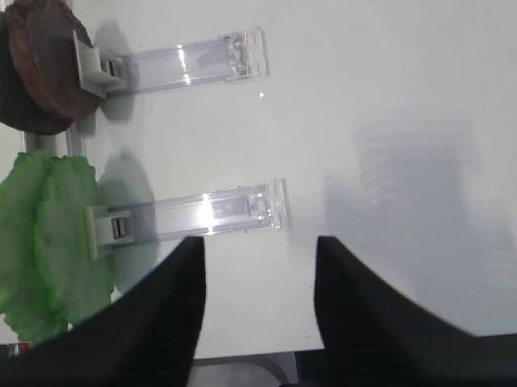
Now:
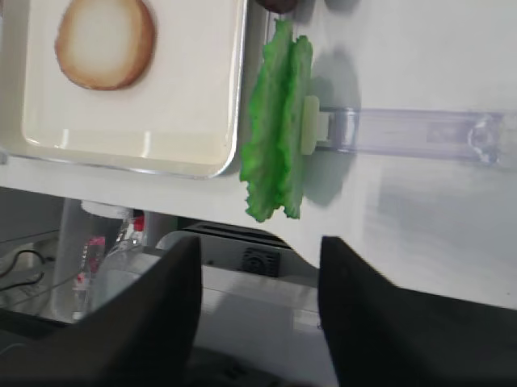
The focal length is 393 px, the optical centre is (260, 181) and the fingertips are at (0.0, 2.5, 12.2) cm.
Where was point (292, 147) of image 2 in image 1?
[59, 264]
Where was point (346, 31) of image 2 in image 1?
[129, 135]
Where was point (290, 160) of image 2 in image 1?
[53, 279]
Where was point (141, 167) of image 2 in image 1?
out of view
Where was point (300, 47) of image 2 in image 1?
[57, 170]
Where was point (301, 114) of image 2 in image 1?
[85, 223]
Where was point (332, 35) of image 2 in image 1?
[116, 141]
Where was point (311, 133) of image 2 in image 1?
[92, 240]
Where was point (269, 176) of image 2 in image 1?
[38, 299]
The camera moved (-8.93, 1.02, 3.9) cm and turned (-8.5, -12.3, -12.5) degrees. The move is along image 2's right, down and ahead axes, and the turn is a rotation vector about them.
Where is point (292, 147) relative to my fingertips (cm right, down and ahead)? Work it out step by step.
Same point in image 1: (59, 264)
Lens distortion: small
Without the rotation = (59, 264) rotated by (8.5, 12.3, 12.5) degrees = (152, 168)
Parallax in x = 152 − 292 = -140 px
Pixels from centre = 152 − 260 = -108 px
Depth = (focal length × move right − pixels from centre × move ahead) ÷ parallax = (393 × (-8.93) − (-108) × 3.9) ÷ (-140) = (-3509.49 − (-421.2)) ÷ (-140) = -3088.29 ÷ (-140) = 22.1 cm
Right of the camera = (x − centre x) × depth ÷ focal length = (292 − 260) × 22.1 ÷ 393 = 1.8 cm
Down from the camera = (y − centre y) × depth ÷ focal length = (147 − 181) × 22.1 ÷ 393 = -1.9 cm
From the fingertips = (right, down, depth) − fingertips = (1.8, -1.9, 22.1) − (0.0, 2.5, 12.2) = (1.8, -4.4, 9.9) cm
If I closed now, would that point be between the fingertips? no
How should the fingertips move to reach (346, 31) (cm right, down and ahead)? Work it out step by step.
Same point in image 1: (129, 135)
Lens distortion: small
Without the rotation = (129, 135) rotated by (8.5, 12.3, 12.5) degrees = (234, 60)
Parallax in x = 234 − 346 = -112 px
Pixels from centre = 234 − 260 = -26 px
Depth = (focal length × move right − pixels from centre × move ahead) ÷ parallax = (393 × (-8.93) − (-26) × 3.9) ÷ (-112) = (-3509.49 − (-101.4)) ÷ (-112) = -3408.09 ÷ (-112) = 30.4 cm
Right of the camera = (x − centre x) × depth ÷ focal length = (346 − 260) × 30.4 ÷ 393 = 6.7 cm
Down from the camera = (y − centre y) × depth ÷ focal length = (31 − 181) × 30.4 ÷ 393 = -11.6 cm
From the fingertips = (right, down, depth) − fingertips = (6.7, -11.6, 30.4) − (0.0, 2.5, 12.2) = (6.7, -14.1, 18.2) cm
If I closed now, would that point be between the fingertips? no
